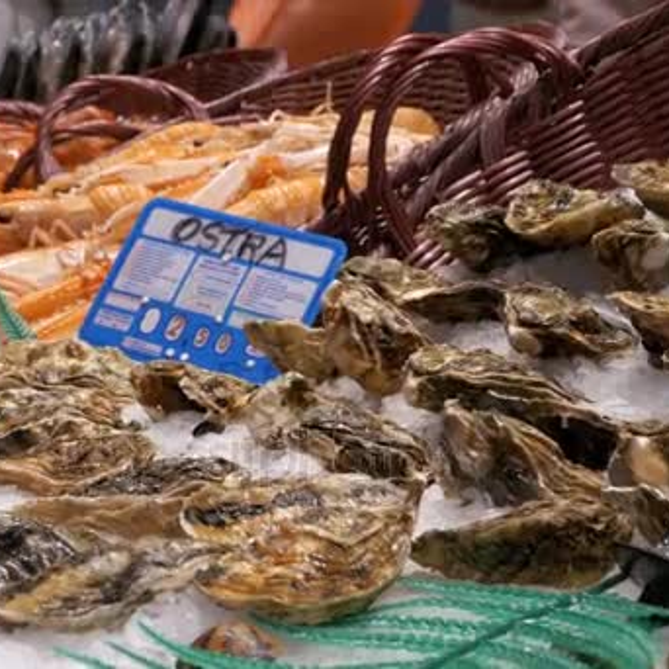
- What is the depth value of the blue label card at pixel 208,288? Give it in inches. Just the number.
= 38.5
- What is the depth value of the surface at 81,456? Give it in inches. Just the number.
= 28.2
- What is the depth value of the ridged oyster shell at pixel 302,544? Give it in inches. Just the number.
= 25.4
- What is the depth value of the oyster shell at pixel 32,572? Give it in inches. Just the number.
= 25.1
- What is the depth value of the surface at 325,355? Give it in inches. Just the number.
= 31.7
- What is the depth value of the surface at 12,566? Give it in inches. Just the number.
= 25.1
